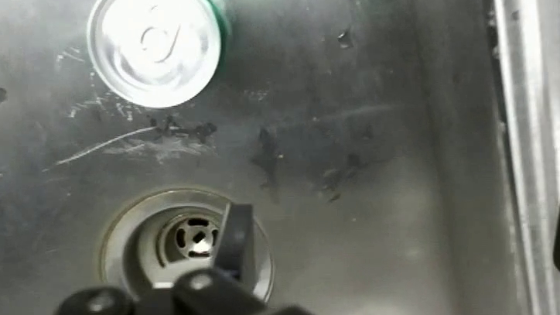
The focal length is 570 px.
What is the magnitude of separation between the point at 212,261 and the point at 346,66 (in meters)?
0.194

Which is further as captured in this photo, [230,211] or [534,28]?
[534,28]

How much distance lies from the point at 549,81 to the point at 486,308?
0.381ft

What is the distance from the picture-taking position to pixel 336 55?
30.1cm

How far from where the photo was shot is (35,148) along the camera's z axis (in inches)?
12.66

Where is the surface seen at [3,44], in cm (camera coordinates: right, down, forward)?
(-14.6, -6.0, 30.6)

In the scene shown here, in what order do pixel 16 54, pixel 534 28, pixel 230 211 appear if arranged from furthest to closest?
pixel 16 54 > pixel 534 28 > pixel 230 211

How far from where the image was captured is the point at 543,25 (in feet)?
0.696

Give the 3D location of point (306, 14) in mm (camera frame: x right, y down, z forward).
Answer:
(14, -75, 297)

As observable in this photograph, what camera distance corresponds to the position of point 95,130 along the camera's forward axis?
1.043 ft

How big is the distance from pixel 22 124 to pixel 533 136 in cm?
26.1

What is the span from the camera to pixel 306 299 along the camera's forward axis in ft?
1.105

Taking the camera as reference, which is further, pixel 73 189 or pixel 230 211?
pixel 73 189

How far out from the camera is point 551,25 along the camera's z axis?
0.212 m

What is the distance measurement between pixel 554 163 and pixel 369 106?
10.5 centimetres

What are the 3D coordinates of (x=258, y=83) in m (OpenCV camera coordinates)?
(-0.011, -0.040, 0.307)

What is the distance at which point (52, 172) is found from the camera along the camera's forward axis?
1.066 ft

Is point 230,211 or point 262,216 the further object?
point 262,216

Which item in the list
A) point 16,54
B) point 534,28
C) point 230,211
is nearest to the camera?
point 230,211

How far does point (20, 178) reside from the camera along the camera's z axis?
12.84 inches

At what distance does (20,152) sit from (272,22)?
6.23 inches

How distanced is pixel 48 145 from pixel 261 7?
0.142 meters

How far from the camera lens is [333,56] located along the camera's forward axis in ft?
0.988
